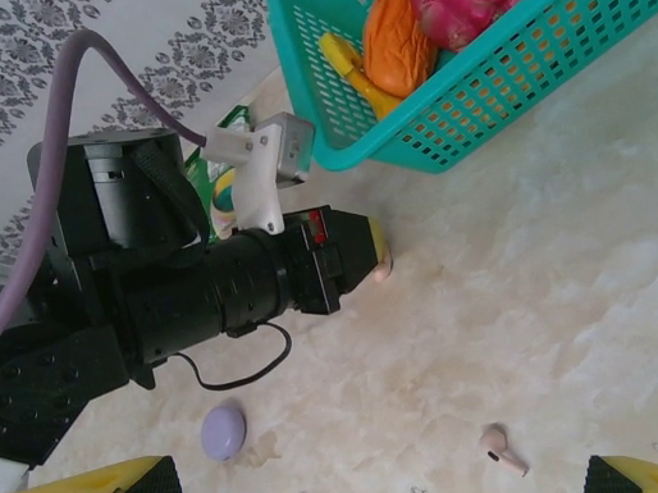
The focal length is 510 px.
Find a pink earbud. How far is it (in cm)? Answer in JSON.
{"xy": [501, 450], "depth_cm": 30.4}
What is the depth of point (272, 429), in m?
0.439
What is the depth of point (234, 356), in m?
0.498
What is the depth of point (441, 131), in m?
0.323
